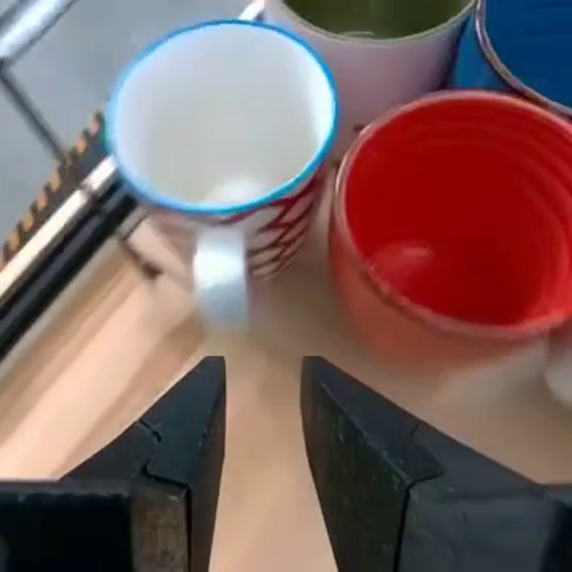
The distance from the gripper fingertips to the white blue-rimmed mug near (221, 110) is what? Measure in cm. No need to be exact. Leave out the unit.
14
